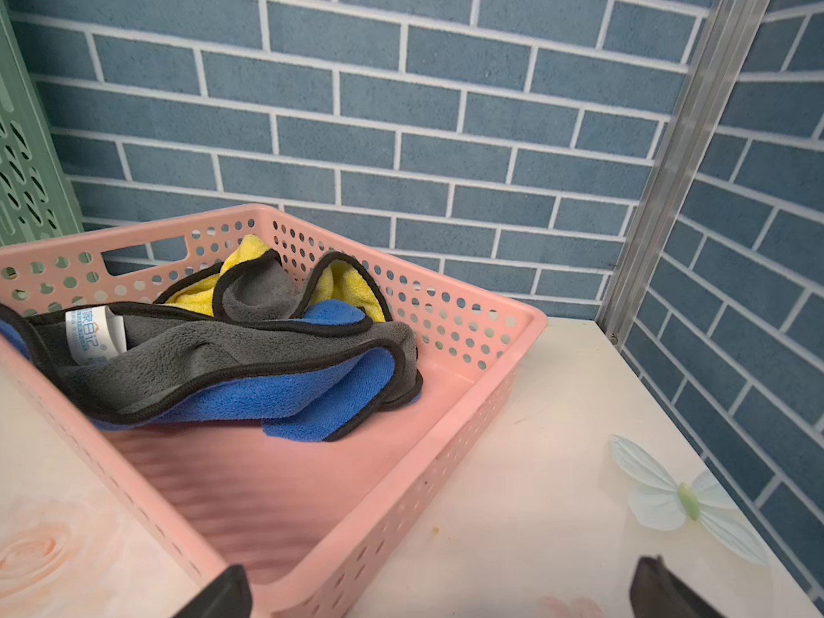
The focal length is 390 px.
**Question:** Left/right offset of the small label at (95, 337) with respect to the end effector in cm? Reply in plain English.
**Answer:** 22.8 cm to the left, roughly.

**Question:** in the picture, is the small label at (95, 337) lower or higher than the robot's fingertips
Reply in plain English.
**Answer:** In the picture, the small label at (95, 337) appears higher than the robot's fingertips.

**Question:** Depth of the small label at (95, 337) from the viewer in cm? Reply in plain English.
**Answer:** 25.9 cm from the camera.

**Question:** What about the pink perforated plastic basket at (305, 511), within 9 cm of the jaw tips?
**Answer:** Nope

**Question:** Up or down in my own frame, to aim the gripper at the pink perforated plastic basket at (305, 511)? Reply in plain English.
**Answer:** The gripper should go down.

